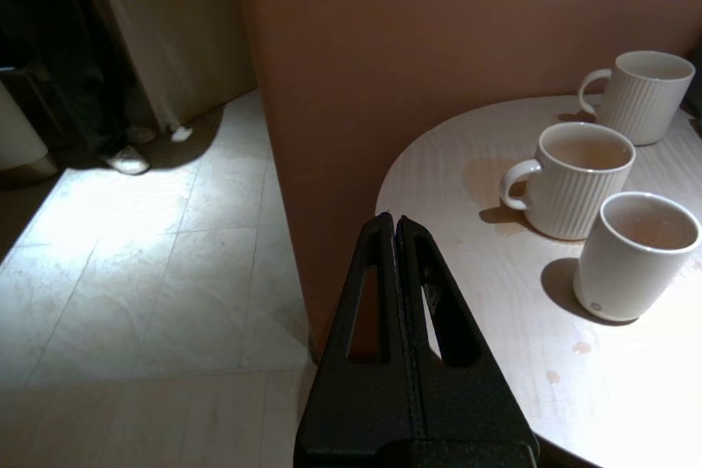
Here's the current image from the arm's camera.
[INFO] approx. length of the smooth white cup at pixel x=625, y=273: 11.8 centimeters.
